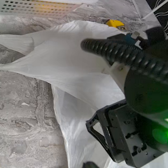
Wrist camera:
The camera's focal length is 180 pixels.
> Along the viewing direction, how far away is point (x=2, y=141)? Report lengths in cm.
Point (x=2, y=141) sits about 29 cm away.
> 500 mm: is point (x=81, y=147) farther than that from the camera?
no
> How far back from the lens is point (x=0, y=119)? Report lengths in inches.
It's roughly 12 in from the lens.
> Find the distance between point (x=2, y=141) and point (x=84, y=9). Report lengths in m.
My estimate is 0.42 m.
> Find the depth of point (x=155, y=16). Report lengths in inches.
Point (x=155, y=16) sits about 32 in away.
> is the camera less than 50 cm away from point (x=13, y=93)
yes
